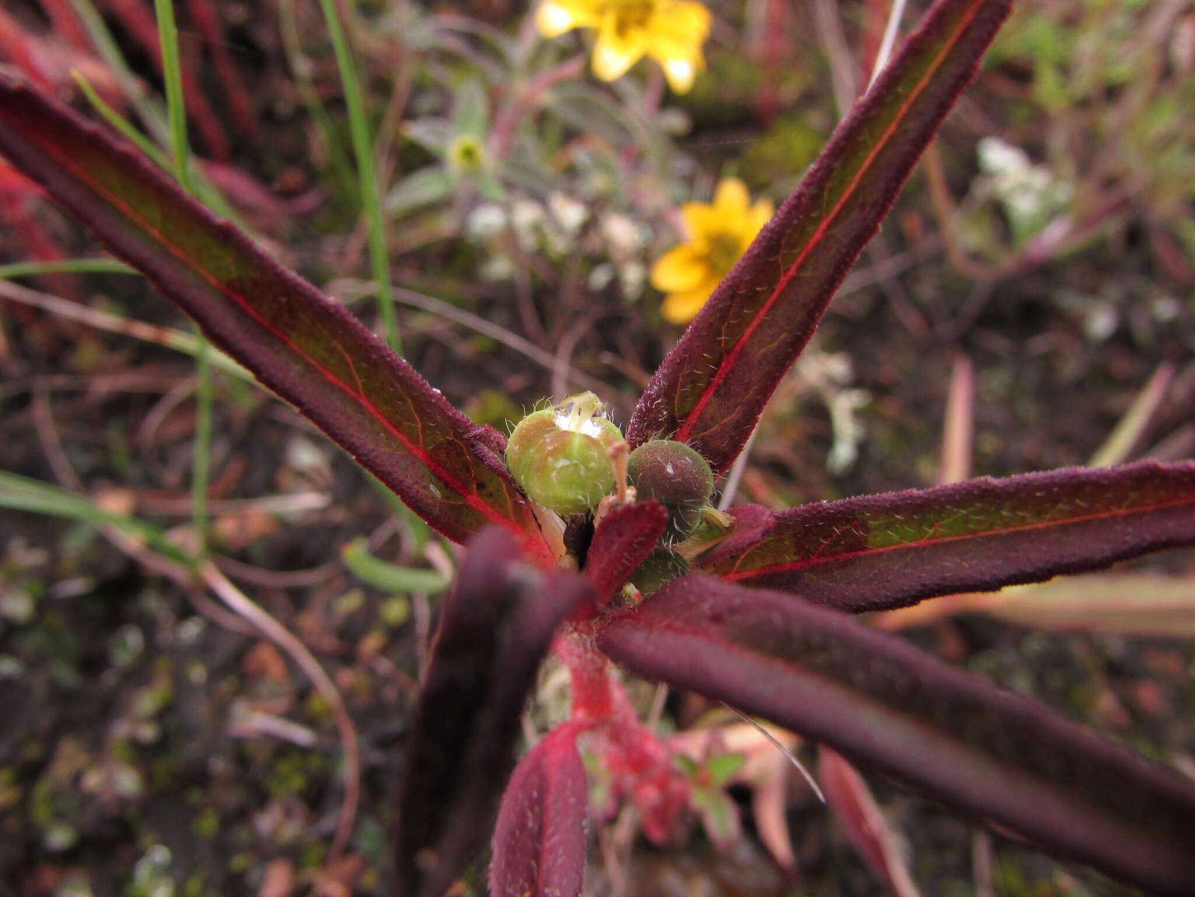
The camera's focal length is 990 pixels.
further back: the green seed capsule at pixel (564, 455) or the yellow flower at pixel (708, 249) - The yellow flower
dist the narrow lanceolate leaf at pixel (623, 545) to the yellow flower at pixel (708, 249) - 4.5 centimeters
